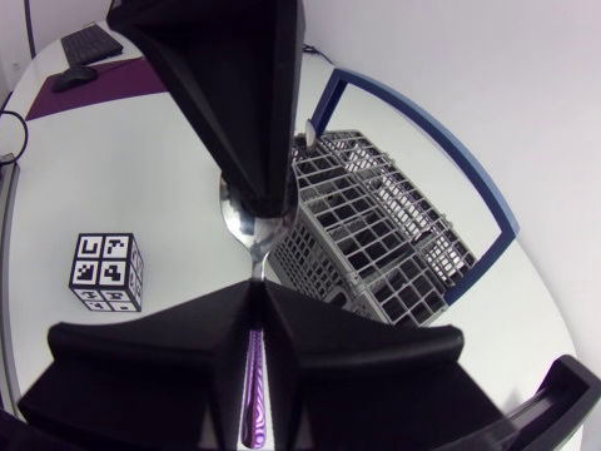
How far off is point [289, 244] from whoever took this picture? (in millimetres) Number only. 286
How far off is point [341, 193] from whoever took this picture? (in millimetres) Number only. 256
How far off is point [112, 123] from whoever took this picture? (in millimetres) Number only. 409
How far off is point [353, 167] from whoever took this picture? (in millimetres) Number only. 294
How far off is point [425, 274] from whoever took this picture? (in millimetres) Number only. 223
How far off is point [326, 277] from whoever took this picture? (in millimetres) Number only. 251
